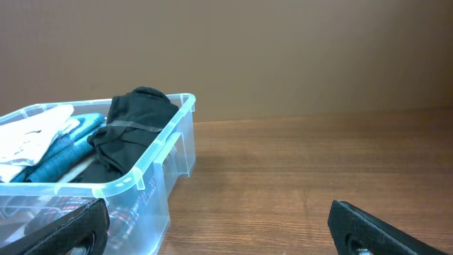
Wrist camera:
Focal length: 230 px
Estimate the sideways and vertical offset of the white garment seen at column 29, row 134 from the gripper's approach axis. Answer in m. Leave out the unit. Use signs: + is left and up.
[+0.283, -0.076]

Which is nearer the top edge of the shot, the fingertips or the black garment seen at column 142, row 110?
The black garment seen at column 142, row 110.

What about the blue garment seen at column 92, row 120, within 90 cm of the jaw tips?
Yes.

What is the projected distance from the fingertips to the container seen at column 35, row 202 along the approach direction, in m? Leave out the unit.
0.114

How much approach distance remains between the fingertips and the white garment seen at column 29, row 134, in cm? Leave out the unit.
22.0

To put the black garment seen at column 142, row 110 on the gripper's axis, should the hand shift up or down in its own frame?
down

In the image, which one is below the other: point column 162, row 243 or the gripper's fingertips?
Point column 162, row 243.

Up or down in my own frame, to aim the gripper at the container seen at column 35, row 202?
down

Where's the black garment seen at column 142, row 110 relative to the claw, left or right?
left

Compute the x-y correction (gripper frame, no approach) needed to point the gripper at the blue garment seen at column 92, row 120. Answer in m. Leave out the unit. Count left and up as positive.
[+0.230, -0.082]

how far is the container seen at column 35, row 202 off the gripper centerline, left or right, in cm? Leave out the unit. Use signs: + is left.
+20.2

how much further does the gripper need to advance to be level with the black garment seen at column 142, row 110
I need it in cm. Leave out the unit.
28.5

